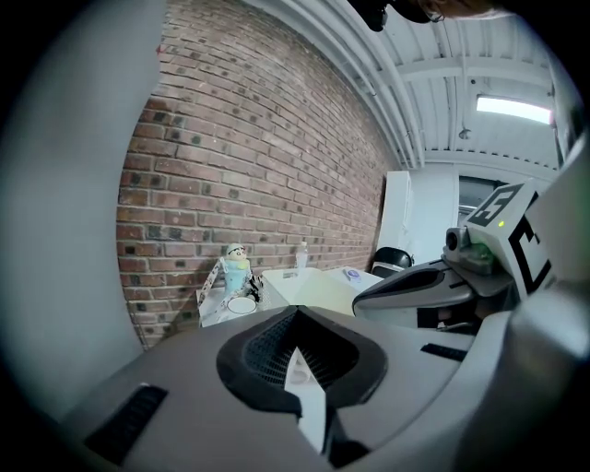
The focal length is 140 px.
Query: ok so the surface at 189,172 and the surface at 255,253, which one is further away from the camera in this shot
Result: the surface at 255,253
Query: Estimate how far from the lens the surface at 296,128 is. (Unit: inches)
Result: 25.0 inches
Query: Find the distance between the surface at 317,276 and the camera. (Unit: inches)
Result: 22.3 inches
